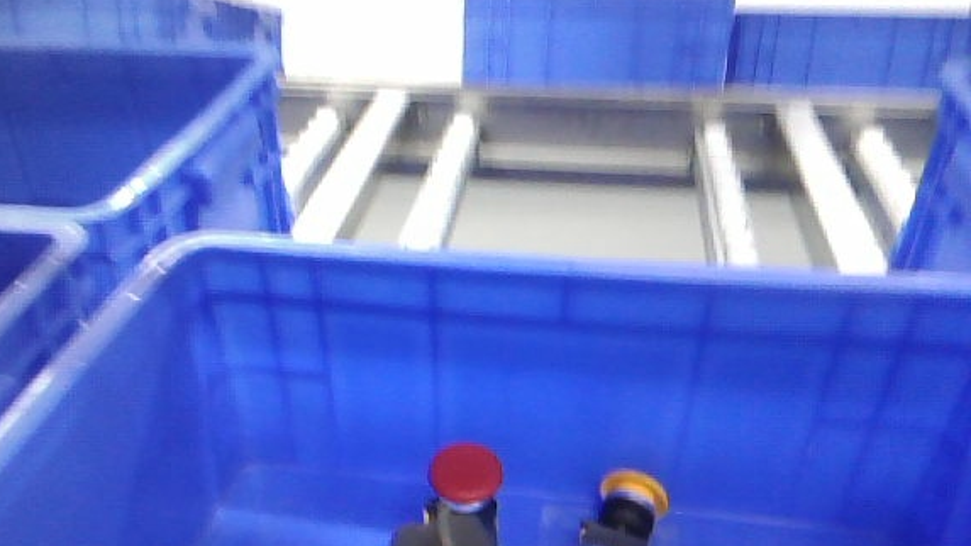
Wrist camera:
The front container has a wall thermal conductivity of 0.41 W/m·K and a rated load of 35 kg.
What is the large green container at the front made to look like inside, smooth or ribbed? It's blue, not green, with faint ribbed lines.
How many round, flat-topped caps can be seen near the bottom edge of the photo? Two
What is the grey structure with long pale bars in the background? A metal frame or rack
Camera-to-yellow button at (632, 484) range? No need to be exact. 438 mm
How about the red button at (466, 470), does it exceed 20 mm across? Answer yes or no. yes
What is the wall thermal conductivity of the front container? The front container's wall thermal conductivity is 0.41 W/m·K.
